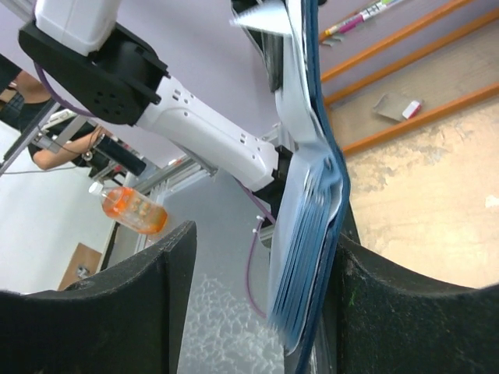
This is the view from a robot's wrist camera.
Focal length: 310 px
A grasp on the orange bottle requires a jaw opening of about 91 mm.
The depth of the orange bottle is 780 mm.
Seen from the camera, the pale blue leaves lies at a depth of 89 mm.
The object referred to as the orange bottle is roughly 213 mm long.
